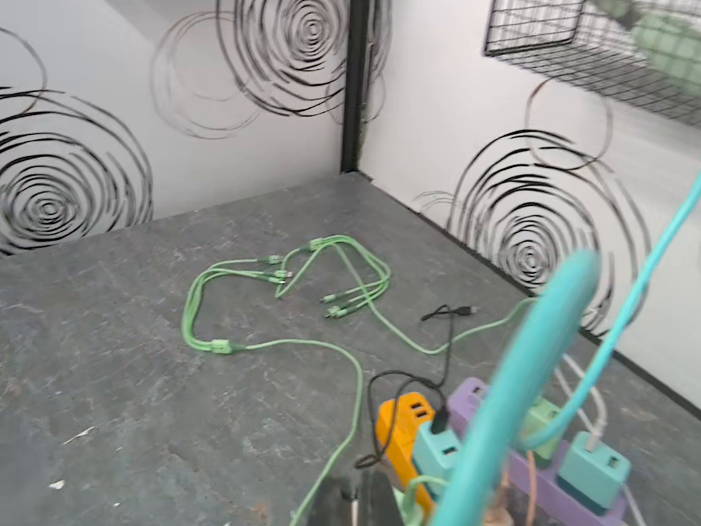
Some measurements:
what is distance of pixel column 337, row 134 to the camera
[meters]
About 0.926 meters
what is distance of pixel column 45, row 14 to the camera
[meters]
About 0.576 meters
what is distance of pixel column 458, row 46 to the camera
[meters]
About 0.702 meters
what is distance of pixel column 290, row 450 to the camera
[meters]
About 0.434 meters
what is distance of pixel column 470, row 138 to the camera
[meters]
About 0.728 meters
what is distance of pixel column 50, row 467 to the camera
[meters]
About 0.404 meters
